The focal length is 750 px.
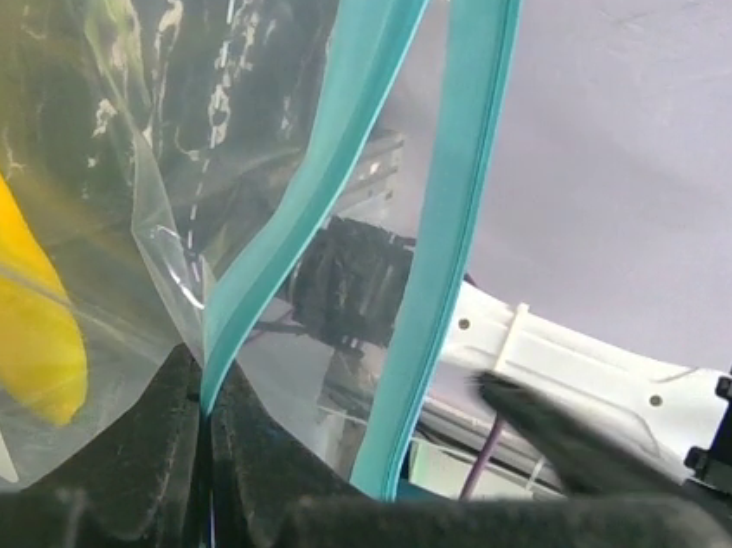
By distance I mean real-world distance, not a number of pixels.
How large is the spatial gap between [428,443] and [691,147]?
0.401 metres

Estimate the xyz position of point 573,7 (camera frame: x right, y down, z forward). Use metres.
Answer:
(0.179, -0.237, 0.711)

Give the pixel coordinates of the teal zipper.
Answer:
(327, 128)

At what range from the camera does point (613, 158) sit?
738mm

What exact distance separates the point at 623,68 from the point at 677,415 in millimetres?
348

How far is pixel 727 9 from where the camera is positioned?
2.194 feet

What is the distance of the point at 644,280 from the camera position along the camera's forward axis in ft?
2.499

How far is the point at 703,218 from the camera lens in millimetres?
726

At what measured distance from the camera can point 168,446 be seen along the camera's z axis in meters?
0.090

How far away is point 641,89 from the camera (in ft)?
2.332

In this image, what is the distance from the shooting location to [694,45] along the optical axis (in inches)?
27.01

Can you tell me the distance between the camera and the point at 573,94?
0.734 m

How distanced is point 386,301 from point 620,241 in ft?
1.104

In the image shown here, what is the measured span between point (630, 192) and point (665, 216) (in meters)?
0.036

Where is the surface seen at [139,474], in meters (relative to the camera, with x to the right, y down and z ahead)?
(-0.025, 0.022, 0.080)
